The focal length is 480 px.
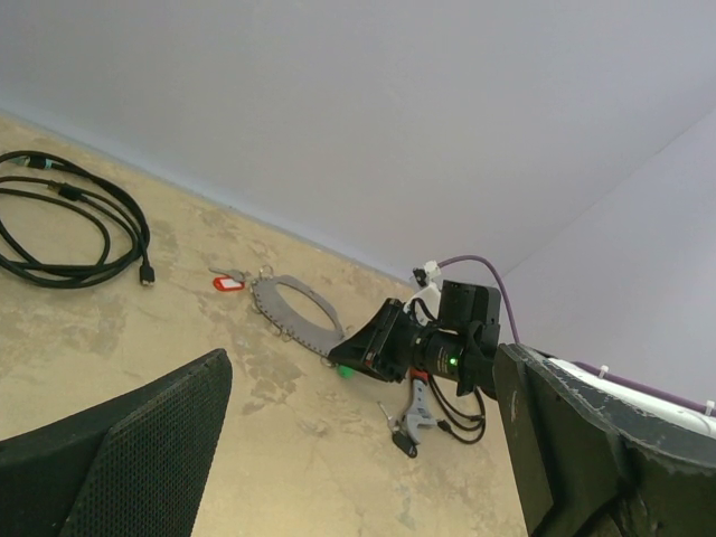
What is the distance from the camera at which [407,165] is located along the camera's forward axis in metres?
0.812

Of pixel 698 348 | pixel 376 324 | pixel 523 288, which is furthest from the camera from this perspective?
pixel 523 288

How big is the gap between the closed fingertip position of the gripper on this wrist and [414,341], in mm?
457

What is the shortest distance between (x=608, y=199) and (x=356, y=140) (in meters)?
0.560

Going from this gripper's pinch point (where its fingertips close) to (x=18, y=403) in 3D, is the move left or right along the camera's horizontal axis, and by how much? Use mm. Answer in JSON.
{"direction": "left", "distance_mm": 282}

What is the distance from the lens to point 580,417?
0.086 m

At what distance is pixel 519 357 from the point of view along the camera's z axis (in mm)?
128

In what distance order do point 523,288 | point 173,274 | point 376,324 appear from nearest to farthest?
point 173,274, point 376,324, point 523,288

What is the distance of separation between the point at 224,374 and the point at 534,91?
29.99 inches

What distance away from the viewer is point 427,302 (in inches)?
25.88

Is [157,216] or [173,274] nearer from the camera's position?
[173,274]

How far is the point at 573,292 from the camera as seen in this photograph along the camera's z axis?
952mm

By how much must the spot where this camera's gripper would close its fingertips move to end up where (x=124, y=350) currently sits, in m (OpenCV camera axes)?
(-0.239, 0.058, 0.355)

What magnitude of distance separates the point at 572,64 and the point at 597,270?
0.407 meters

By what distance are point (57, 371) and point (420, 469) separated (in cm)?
46.3

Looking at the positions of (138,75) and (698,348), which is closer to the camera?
(138,75)

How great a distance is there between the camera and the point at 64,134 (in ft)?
2.124

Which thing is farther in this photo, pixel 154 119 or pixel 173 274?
pixel 154 119

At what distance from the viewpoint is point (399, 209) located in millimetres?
882

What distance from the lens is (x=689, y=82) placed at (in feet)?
2.594

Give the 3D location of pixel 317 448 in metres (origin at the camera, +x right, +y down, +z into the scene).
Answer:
(-0.048, 0.216, 0.580)

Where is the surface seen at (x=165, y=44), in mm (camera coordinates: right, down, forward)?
(-235, -274, 605)

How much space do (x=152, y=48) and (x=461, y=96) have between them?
42.9 cm

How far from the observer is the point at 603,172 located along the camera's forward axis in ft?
3.003

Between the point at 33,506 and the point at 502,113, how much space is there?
0.810m

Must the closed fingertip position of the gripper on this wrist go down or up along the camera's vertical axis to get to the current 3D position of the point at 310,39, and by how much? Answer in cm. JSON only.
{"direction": "up", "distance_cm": 32.3}

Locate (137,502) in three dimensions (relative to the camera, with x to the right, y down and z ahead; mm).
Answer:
(-39, 42, 88)
